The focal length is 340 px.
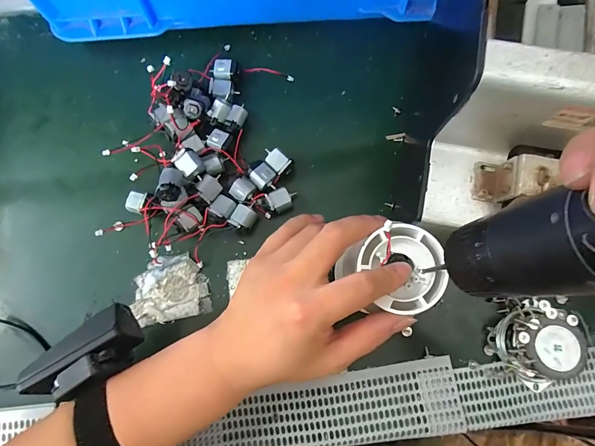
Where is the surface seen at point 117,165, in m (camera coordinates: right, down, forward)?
(-0.160, -0.052, 0.307)

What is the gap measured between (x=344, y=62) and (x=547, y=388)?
32.3 cm

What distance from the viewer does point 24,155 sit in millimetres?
319

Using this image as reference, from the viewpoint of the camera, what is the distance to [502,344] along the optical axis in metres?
0.272

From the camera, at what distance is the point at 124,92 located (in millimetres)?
320

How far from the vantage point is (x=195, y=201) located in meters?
0.283

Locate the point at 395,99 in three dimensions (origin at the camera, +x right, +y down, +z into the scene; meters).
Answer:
(0.090, -0.113, 0.314)

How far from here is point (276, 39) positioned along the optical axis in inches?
12.88

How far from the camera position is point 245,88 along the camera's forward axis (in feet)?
1.028

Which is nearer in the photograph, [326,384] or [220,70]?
[326,384]

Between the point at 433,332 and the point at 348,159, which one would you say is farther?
the point at 348,159

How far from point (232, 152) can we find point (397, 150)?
14.7 centimetres

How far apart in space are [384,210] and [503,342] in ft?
0.456

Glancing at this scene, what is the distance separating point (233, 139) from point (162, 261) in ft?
0.395

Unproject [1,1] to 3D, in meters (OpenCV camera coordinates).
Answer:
(-0.298, -0.224, 0.346)

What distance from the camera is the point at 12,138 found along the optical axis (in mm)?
318

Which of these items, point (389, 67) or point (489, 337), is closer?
point (489, 337)

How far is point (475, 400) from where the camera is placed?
0.873 feet

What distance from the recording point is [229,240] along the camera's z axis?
294mm

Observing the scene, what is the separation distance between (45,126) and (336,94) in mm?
269

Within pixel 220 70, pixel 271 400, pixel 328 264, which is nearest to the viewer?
pixel 328 264

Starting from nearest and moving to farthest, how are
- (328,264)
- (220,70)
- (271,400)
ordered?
(328,264) → (271,400) → (220,70)

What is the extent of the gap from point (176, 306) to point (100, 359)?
75mm
